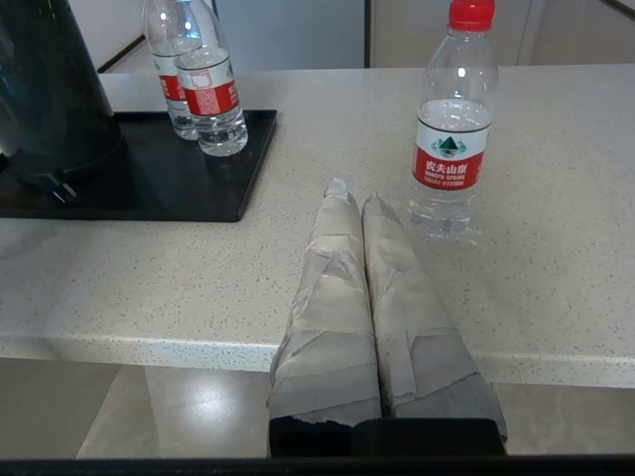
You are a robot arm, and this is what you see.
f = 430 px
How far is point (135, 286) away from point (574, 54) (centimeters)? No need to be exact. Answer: 153
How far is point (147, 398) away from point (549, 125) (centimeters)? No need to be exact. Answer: 125
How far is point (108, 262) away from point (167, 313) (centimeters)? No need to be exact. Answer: 10
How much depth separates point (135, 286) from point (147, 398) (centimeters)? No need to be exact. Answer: 87
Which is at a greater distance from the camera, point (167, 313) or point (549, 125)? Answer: point (549, 125)
